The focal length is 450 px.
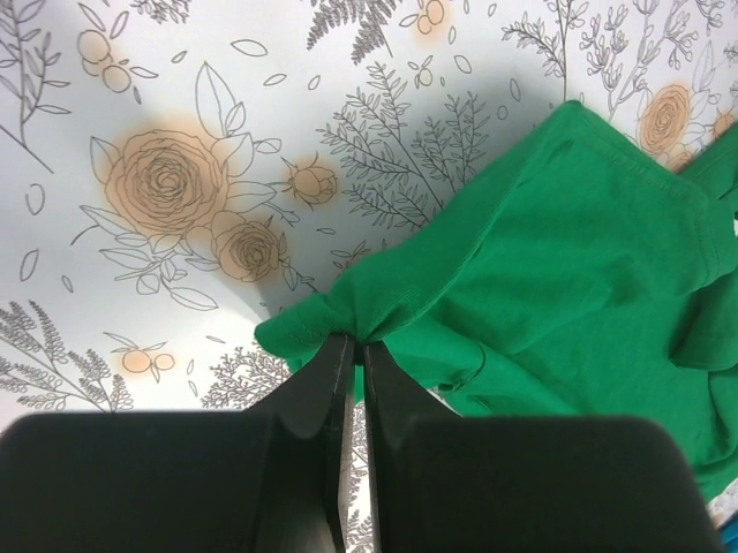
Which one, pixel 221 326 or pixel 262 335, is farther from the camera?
pixel 221 326

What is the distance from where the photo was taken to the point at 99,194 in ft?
0.52

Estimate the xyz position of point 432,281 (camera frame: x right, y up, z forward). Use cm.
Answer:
(2.6, 0.0, 16.3)

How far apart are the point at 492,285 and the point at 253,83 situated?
0.483 ft

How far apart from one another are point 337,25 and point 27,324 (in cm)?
16.2

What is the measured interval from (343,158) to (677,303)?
282mm

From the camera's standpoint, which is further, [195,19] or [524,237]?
[524,237]

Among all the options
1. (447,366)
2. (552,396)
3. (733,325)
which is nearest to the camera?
(447,366)

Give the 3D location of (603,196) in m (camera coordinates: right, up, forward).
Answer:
(0.130, 0.045, 0.239)

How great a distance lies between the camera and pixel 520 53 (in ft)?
0.66

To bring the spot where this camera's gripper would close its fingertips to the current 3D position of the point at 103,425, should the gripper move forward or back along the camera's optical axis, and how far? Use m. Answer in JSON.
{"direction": "back", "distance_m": 0.117}

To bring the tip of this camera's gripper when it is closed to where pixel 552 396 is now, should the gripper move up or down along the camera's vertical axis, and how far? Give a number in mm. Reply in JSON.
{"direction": "down", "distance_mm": 56}

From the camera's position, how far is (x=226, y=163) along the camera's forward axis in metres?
0.17

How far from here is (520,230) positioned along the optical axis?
228mm

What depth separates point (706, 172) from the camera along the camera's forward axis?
27.0cm

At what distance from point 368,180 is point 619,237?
14.5 cm

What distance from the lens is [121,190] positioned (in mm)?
162

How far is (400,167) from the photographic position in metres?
0.20

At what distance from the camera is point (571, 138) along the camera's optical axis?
22.3cm

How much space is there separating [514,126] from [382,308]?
12.8cm

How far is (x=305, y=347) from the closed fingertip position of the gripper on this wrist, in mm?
29

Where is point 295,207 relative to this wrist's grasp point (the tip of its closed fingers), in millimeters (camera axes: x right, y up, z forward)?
(-26, 49, 41)

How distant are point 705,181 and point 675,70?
0.07 meters

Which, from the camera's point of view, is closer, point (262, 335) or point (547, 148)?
point (262, 335)

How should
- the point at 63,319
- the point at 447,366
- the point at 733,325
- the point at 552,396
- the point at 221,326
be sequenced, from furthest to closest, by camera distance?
the point at 733,325 > the point at 552,396 > the point at 447,366 > the point at 221,326 > the point at 63,319

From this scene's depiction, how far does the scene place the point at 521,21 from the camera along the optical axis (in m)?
0.20

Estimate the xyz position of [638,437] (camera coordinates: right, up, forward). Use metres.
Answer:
(0.020, -0.011, 0.032)
